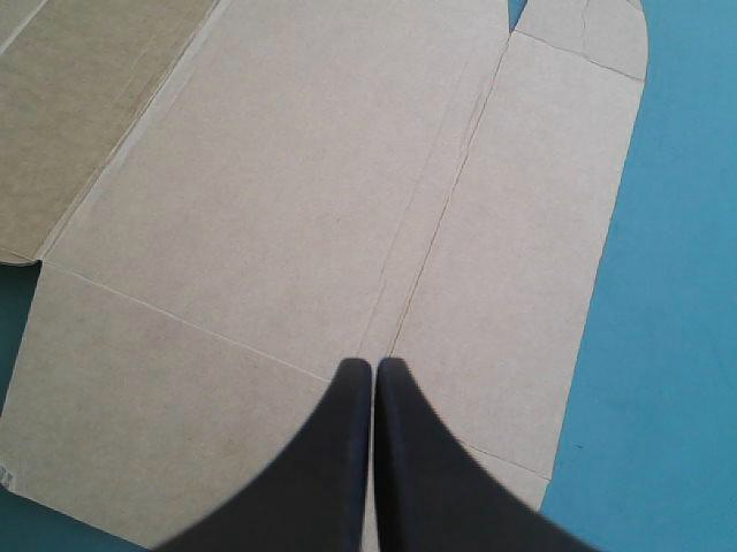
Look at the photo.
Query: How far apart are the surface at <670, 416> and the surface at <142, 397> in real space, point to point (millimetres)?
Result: 281 millimetres
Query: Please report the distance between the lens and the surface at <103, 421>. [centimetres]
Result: 27.4 centimetres
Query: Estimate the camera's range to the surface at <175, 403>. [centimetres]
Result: 28.1 centimetres
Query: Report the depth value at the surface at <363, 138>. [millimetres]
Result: 351 millimetres
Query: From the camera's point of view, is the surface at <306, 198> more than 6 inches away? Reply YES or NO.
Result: YES
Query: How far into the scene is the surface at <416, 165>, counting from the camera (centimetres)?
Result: 35.0 centimetres
